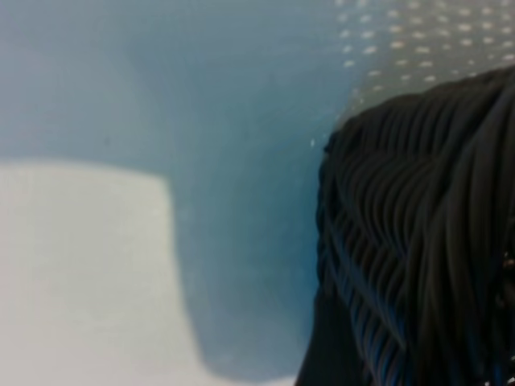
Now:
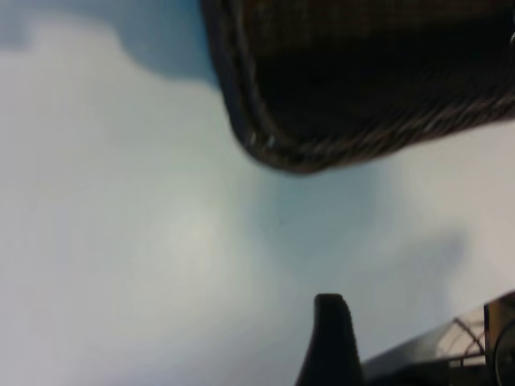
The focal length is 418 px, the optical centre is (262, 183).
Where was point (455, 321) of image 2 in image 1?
out of view
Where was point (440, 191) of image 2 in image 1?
out of view
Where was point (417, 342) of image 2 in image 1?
out of view
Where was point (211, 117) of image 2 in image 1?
out of view
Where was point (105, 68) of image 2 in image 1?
out of view
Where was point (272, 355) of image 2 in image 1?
out of view
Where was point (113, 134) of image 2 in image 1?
out of view
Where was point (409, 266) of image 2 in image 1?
out of view
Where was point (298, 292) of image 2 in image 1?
out of view
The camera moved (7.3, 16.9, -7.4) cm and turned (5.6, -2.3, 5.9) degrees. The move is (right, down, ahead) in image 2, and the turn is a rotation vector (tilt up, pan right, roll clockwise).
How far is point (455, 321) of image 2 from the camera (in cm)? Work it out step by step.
In image 1: out of view, so can't triangulate
Depth ≈ 34.3 cm
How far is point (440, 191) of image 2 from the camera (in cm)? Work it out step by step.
In image 1: out of view, so can't triangulate
Depth ≈ 29.4 cm
